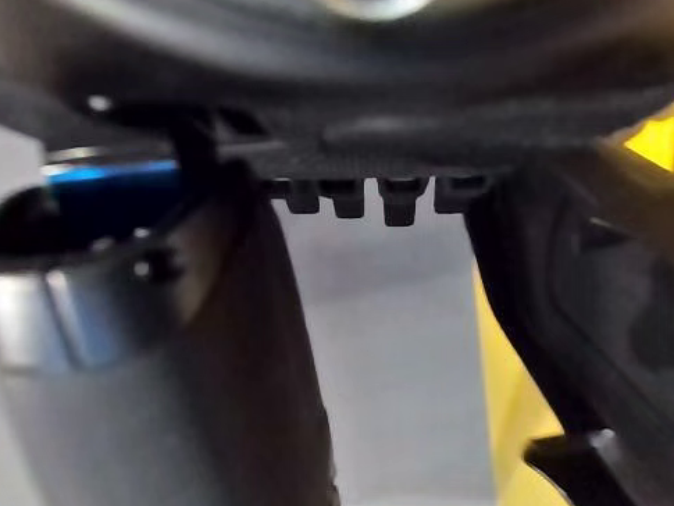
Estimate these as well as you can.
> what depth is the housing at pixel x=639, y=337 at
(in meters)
Roughly 0.089 meters from the viewpoint.
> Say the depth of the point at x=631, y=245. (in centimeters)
Approximately 8.0 centimeters.
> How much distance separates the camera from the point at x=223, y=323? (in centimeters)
The depth is 5.8 centimeters.
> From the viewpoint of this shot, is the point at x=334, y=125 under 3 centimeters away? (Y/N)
N
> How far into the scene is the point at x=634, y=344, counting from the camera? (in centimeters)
Approximately 9.1 centimeters.
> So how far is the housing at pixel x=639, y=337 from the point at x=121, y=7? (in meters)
Roughly 0.108 meters in a straight line.
